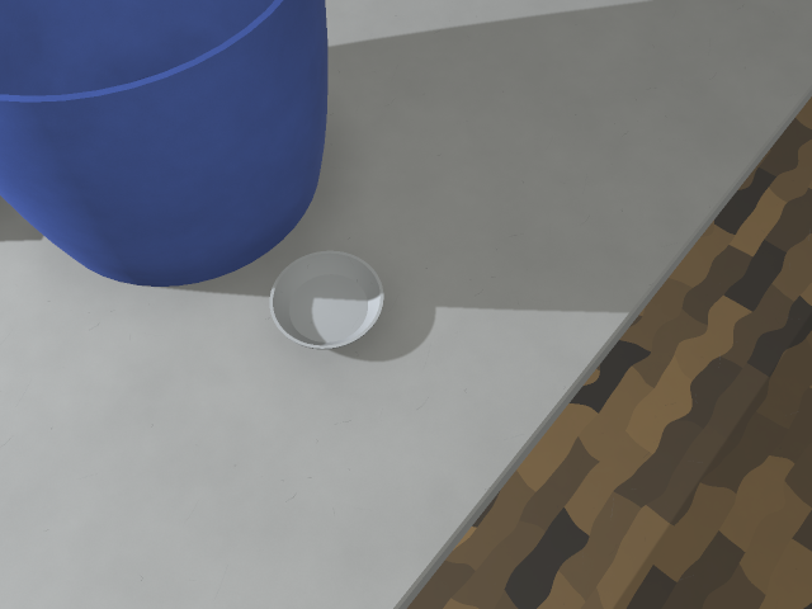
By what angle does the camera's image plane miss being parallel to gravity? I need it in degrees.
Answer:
About 59 degrees
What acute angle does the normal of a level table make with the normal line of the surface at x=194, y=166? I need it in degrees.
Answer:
About 87 degrees
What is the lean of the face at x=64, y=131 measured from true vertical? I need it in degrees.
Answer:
About 0 degrees
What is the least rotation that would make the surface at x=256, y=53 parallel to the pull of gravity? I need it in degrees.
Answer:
About 1 degree
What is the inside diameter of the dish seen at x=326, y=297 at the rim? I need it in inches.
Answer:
About 3 inches
